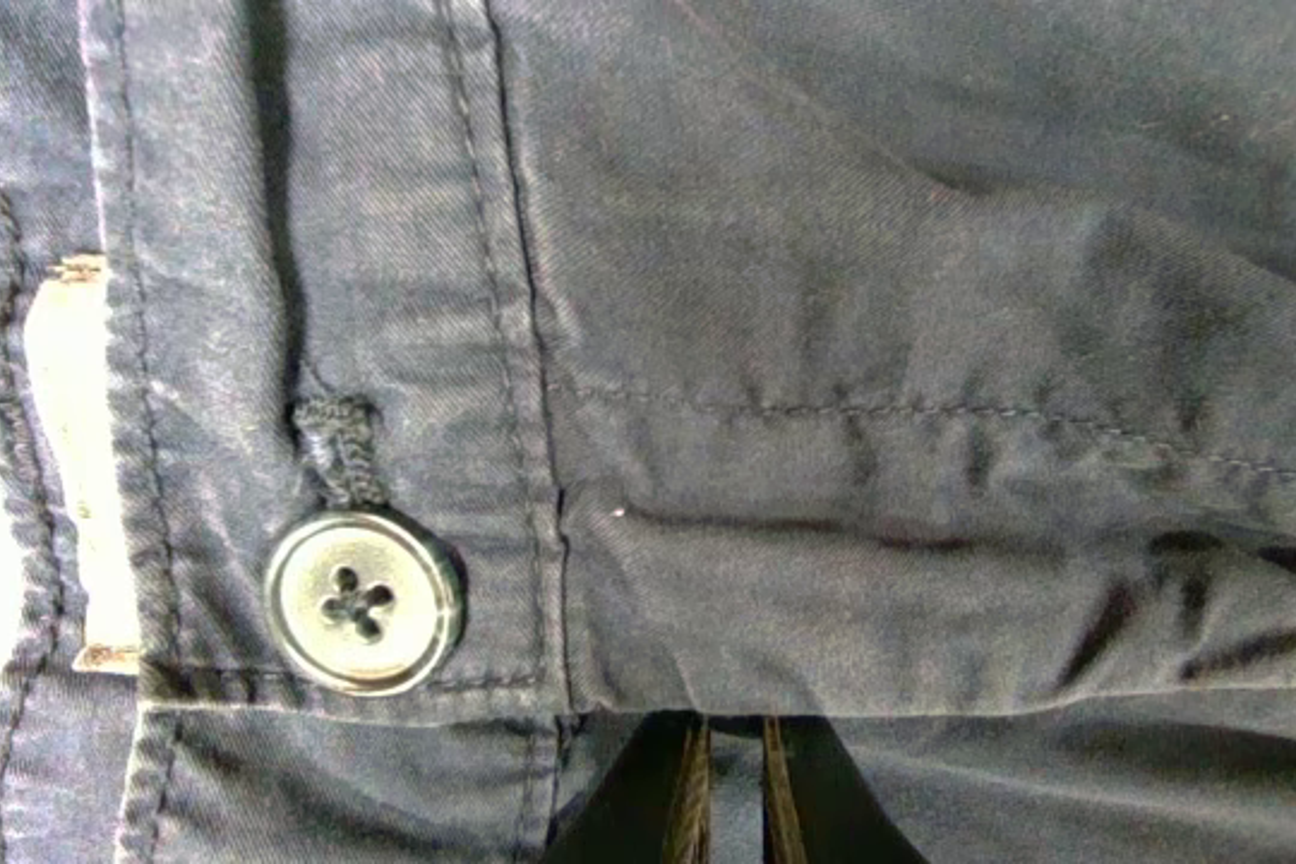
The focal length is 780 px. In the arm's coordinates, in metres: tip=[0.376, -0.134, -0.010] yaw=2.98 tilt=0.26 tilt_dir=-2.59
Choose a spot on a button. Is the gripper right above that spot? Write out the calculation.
Button: pixel (363, 598)
Where the gripper would land: (734, 709)
Gap right in the image ≈ -0.036 m
Gap up in the image ≈ 0.026 m
Image right, in the arm's axes = (cos(yaw), sin(yaw)) = (cos(2.98), sin(2.98)) = (-0.987, 0.161)
Image up, in the arm's axes = (-sin(yaw), cos(yaw)) = (-0.161, -0.987)
Move = gap right × image right + gap up × image up = -0.036 × (-0.987, 0.161) + 0.026 × (-0.161, -0.987) = (0.031, -0.031) m
New position = tip + move = (0.376, -0.134) + (0.031, -0.031) = (0.407, -0.165) m
Length of the move = √(0.031² + (-0.031)²) = 0.044 m
Lined up (within 0.02 m)? 0.044 ≥ 0.02, so no
